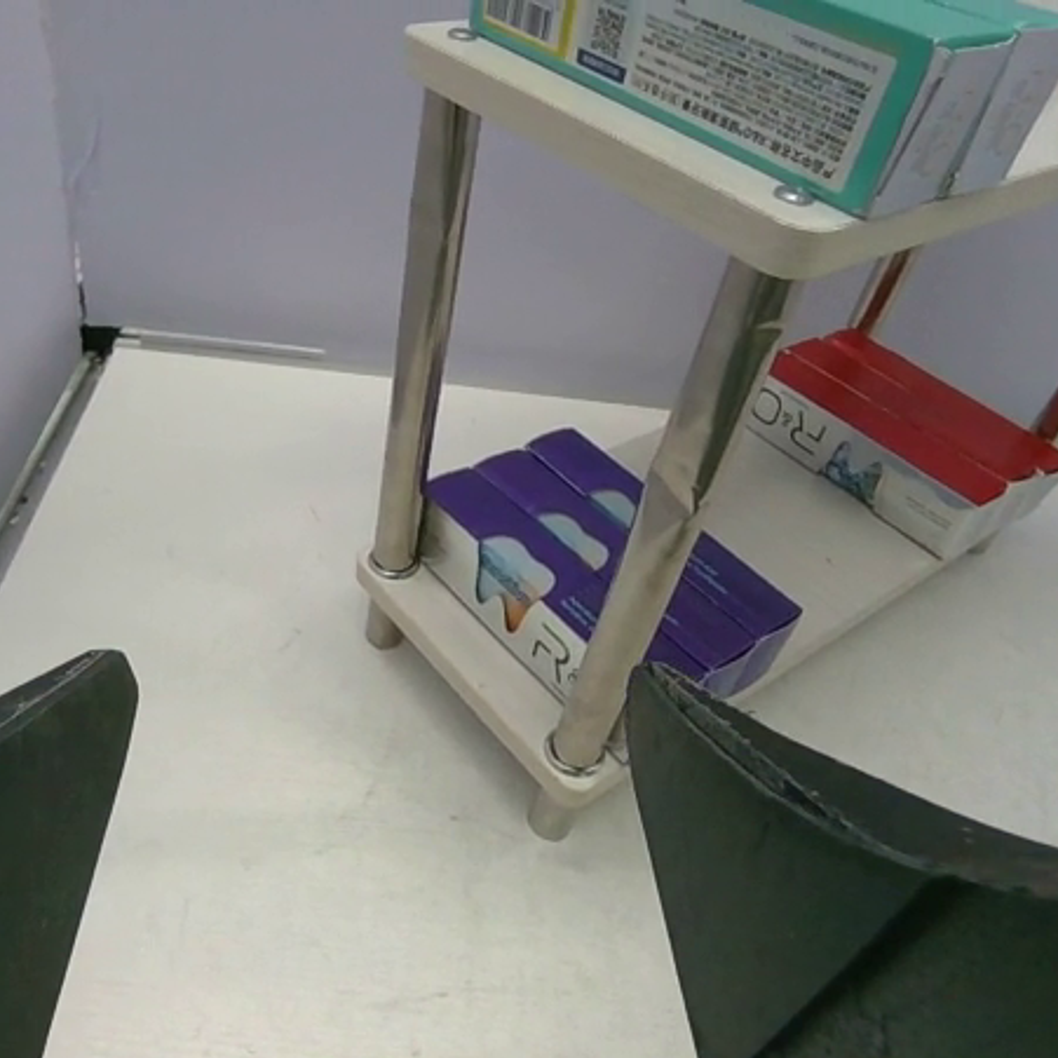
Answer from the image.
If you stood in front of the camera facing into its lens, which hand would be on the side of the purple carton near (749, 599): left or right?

left

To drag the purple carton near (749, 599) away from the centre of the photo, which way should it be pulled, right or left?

right

